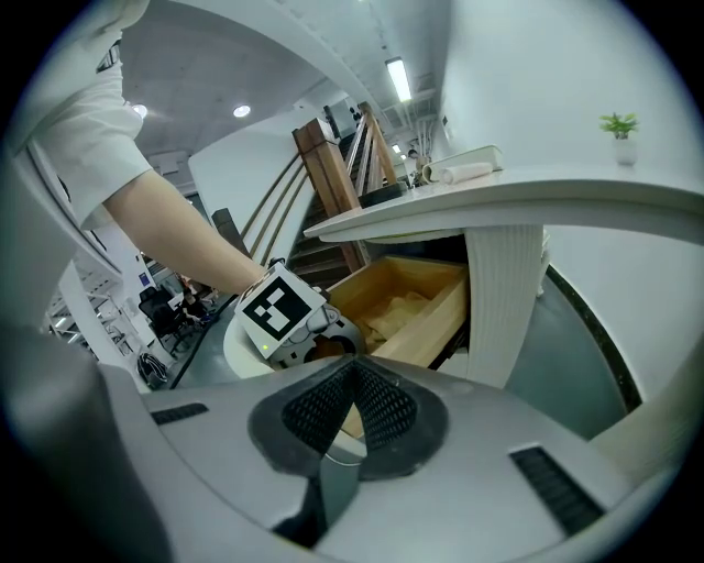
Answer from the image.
need distance the drawer at (406, 287) to the spot at (373, 134) ~288 cm.
Length of the straight line joining the spot at (282, 349) and the spot at (430, 176)? ~44 cm.
In the actual world, the spot at (451, 275) is how far from the spot at (389, 156)? ~298 cm.
